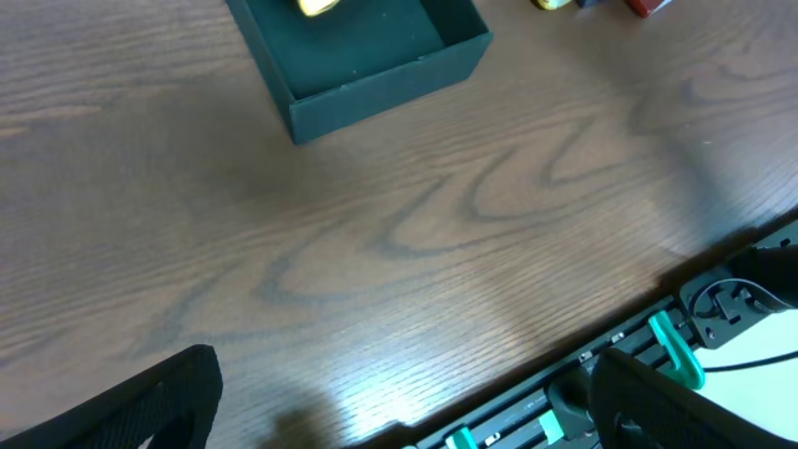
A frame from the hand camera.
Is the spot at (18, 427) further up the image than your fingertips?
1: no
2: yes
1
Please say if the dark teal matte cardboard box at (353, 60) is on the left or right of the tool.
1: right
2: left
2
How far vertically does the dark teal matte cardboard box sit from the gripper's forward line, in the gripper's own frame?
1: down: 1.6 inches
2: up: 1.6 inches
2
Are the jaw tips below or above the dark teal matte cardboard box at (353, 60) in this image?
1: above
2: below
2
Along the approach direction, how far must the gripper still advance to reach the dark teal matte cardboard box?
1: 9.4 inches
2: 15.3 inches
2
